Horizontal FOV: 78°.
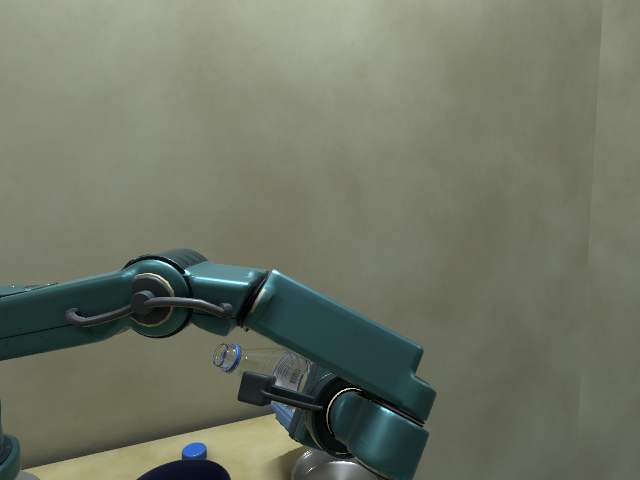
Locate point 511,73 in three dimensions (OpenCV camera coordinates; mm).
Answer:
(378, -329, 774)

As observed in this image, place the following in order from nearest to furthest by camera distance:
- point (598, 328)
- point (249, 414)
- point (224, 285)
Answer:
1. point (224, 285)
2. point (249, 414)
3. point (598, 328)

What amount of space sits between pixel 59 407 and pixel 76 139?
1.146ft

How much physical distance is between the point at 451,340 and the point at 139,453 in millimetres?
564

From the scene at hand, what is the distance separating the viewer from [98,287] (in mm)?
273

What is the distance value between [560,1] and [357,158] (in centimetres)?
58.3

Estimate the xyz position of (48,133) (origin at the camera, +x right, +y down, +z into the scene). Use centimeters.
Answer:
(-33.6, -13.2, 48.5)

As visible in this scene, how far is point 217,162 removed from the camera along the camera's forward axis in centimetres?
56.7

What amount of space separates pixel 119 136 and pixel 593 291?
1033 mm

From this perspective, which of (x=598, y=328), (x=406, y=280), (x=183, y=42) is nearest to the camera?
(x=183, y=42)

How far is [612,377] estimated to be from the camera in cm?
97.3

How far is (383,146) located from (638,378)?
0.932 metres

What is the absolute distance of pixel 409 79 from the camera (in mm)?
683

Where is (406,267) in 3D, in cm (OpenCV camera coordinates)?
(15.7, 5.0, 71.3)

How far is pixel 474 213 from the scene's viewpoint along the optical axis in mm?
766

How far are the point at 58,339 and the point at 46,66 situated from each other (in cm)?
37.5

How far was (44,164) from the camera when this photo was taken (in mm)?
486

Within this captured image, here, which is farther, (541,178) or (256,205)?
(541,178)

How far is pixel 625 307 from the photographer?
96.5cm

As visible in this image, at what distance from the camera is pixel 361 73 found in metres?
0.646

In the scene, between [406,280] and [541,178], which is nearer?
[406,280]

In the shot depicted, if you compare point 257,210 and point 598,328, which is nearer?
point 257,210

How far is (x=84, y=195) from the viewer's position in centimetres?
50.5
